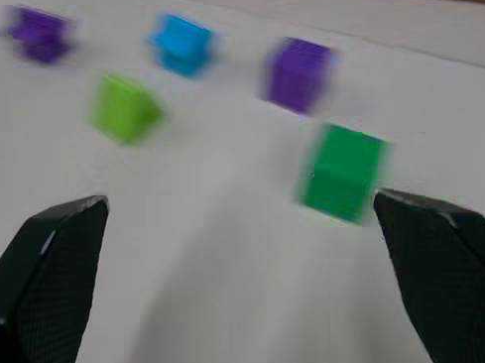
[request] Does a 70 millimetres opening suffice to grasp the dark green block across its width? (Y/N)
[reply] Y
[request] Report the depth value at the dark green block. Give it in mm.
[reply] About 164 millimetres
